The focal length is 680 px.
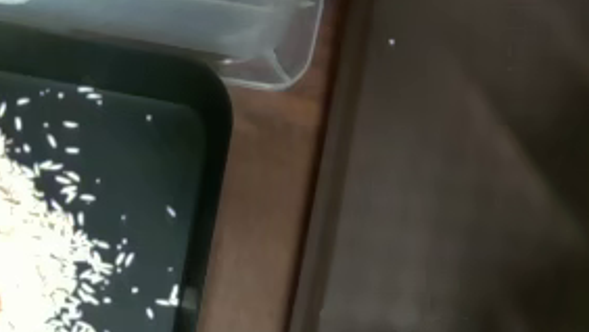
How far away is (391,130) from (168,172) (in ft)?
0.35

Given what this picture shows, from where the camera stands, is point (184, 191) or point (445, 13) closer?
point (184, 191)

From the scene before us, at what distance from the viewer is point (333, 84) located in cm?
32.5

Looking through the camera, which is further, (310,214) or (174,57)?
(310,214)

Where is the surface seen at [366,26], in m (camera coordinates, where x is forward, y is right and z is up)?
(0.332, 0.033, 0.065)

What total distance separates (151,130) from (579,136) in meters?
0.20

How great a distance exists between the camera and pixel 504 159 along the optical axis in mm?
330

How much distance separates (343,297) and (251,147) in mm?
81

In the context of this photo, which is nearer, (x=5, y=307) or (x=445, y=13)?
(x=5, y=307)

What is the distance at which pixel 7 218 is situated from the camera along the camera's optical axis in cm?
29.3

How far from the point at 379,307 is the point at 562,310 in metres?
0.09

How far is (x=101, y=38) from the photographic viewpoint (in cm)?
29.1

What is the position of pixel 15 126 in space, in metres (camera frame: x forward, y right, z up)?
(0.301, -0.126, 0.018)

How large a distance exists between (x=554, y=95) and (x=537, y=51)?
23 millimetres

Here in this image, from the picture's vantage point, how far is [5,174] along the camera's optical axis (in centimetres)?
29.6

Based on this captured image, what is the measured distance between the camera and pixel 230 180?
311 millimetres

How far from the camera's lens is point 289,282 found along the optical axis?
1.005 feet

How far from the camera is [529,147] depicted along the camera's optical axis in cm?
33.3

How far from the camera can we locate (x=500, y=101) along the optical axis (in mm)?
335

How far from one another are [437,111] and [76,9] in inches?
6.64

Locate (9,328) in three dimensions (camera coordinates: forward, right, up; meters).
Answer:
(0.284, -0.125, -0.071)
